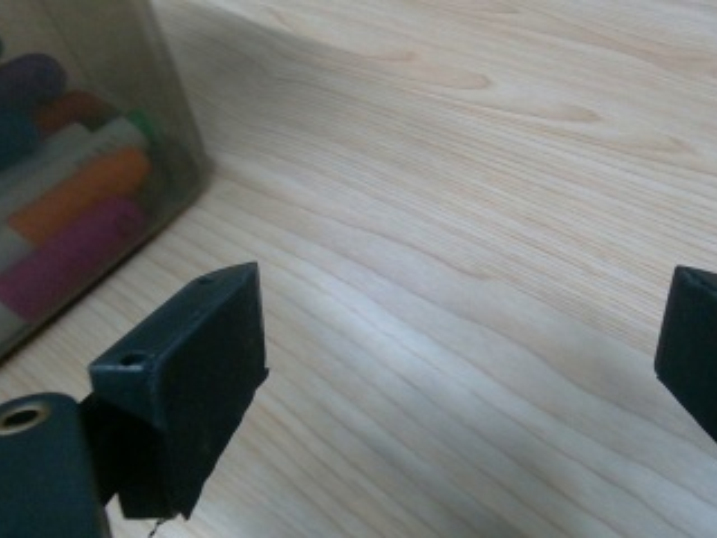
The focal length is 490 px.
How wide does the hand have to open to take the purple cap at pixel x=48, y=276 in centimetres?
About 1.8 centimeters.
